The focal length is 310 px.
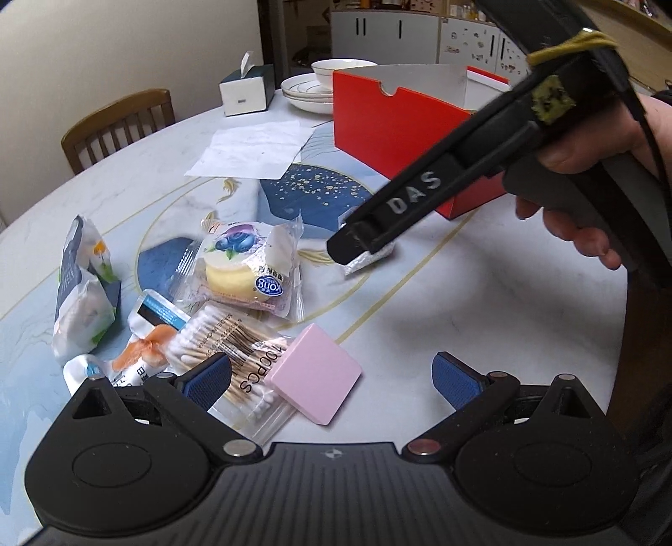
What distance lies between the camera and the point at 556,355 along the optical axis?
0.602 feet

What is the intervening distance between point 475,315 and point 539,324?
5.7cm

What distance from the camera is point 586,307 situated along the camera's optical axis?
8.23 inches

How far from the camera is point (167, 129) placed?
20.62 inches

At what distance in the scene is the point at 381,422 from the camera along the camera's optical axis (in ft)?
0.544

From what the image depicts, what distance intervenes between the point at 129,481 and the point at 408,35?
243.3 centimetres

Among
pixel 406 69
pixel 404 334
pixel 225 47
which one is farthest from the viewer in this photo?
pixel 225 47

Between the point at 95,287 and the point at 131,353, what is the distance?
0.054m

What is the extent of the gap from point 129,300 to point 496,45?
6.962ft

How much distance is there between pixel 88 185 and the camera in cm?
39.8

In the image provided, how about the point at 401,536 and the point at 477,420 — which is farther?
the point at 477,420

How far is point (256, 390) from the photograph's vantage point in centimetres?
16.2

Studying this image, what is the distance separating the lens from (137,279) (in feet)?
0.816

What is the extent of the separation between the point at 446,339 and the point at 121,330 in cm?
24.9

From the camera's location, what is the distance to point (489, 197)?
302 mm

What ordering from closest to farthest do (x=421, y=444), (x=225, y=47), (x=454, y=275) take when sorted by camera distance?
(x=421, y=444)
(x=454, y=275)
(x=225, y=47)

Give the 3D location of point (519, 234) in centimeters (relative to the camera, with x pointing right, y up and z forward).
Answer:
(18.6, 4.6, 27.3)

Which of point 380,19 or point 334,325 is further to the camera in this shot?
point 380,19

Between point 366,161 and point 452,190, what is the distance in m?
0.276

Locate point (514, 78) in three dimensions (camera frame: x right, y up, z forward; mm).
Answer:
(1088, 1205, 1360)

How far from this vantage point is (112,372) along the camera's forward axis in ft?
0.562

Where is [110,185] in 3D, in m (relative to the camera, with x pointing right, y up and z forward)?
(-0.347, 0.148, 0.386)
